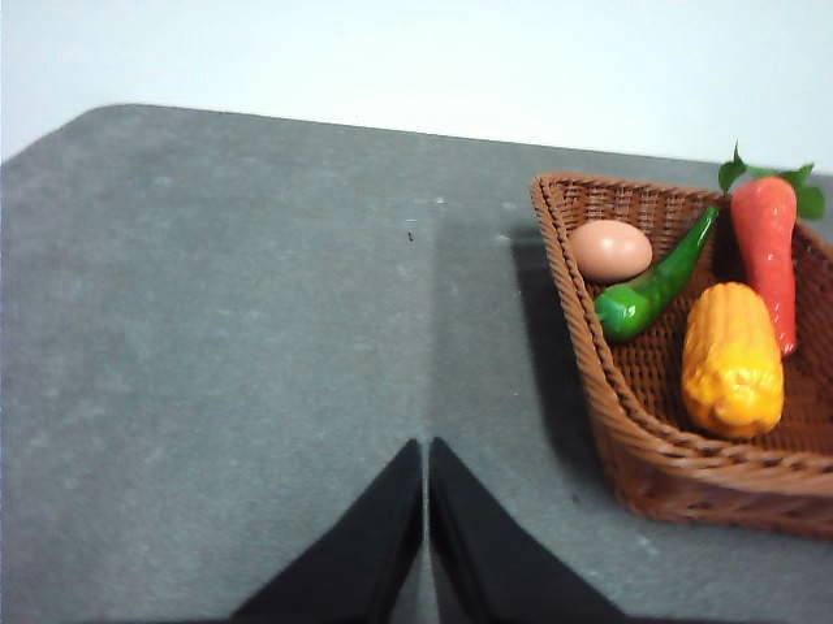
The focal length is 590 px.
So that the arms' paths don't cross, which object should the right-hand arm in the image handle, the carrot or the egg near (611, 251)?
the carrot
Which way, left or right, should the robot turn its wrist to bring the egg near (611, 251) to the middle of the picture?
right
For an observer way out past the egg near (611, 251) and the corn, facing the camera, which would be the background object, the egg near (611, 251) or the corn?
the corn
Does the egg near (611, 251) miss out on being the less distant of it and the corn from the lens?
yes
